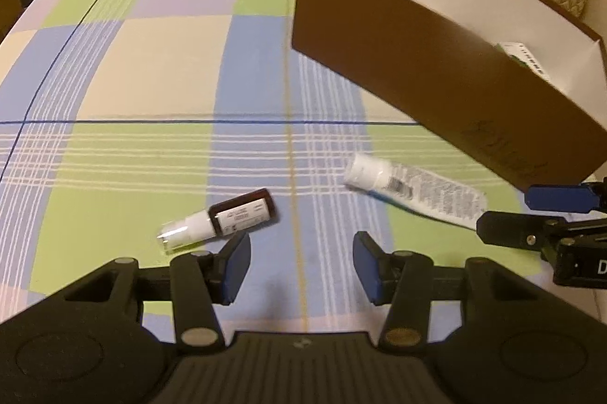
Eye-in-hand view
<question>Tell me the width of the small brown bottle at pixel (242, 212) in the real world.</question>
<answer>~0.022 m</answer>
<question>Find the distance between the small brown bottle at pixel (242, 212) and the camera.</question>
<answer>~0.238 m</answer>
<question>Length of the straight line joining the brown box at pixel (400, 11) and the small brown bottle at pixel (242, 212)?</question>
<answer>~0.206 m</answer>
